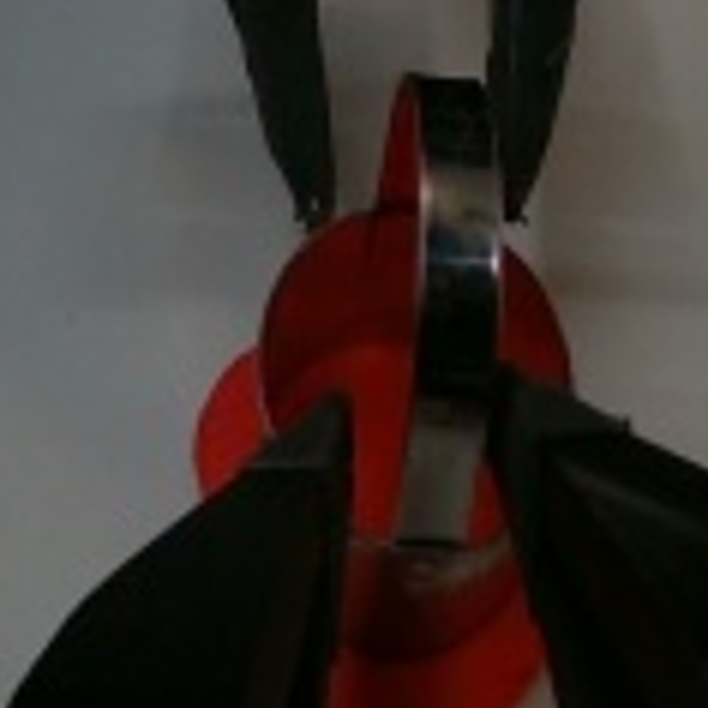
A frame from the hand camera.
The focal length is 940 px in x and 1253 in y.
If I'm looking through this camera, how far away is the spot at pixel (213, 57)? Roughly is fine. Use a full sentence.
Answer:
By my estimate, the spot at pixel (213, 57) is 27 cm from the camera.
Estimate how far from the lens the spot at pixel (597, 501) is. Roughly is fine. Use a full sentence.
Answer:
From the viewpoint of this photo, the spot at pixel (597, 501) is 10 cm away.
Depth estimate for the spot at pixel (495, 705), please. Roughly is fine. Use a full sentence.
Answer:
By my estimate, the spot at pixel (495, 705) is 17 cm from the camera.
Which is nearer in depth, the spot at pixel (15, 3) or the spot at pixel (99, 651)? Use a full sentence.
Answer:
Depth-wise, of the spot at pixel (15, 3) and the spot at pixel (99, 651), the nearer is the spot at pixel (99, 651).
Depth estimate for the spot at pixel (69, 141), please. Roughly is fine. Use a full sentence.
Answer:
The distance between the lens and the spot at pixel (69, 141) is 25 cm.
